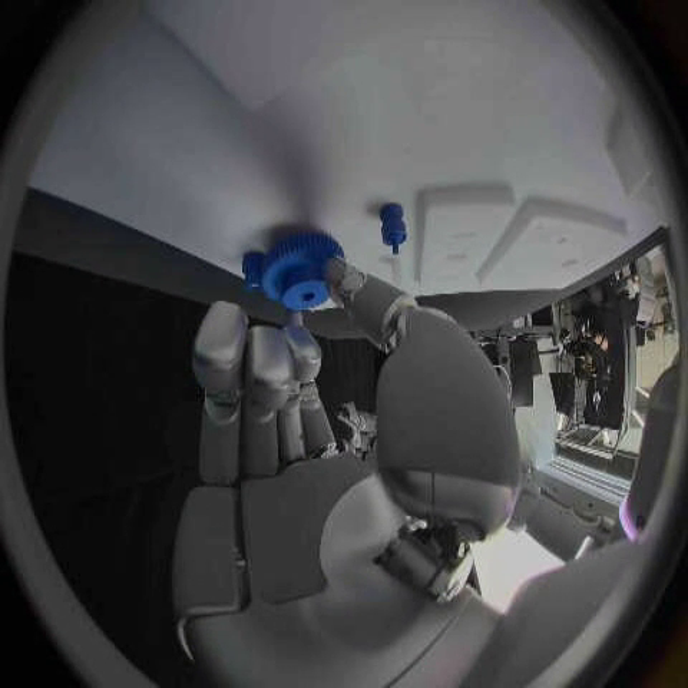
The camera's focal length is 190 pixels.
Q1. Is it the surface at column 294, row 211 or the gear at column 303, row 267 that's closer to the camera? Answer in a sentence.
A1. Of the surface at column 294, row 211 and the gear at column 303, row 267, the shallower in depth is the surface at column 294, row 211.

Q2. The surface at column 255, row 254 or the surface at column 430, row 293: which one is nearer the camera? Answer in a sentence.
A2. When the surface at column 255, row 254 and the surface at column 430, row 293 are compared by distance to the camera, the closer is the surface at column 255, row 254.

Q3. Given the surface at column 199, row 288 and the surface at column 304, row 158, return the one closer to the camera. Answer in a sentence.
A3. The nearer to the camera, of the surface at column 199, row 288 and the surface at column 304, row 158, is the surface at column 304, row 158.

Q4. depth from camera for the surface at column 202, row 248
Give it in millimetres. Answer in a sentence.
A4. The surface at column 202, row 248 has a depth from the camera of 118mm.

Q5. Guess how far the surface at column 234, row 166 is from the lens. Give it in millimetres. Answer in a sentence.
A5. In this image, the depth of the surface at column 234, row 166 is roughly 64mm.

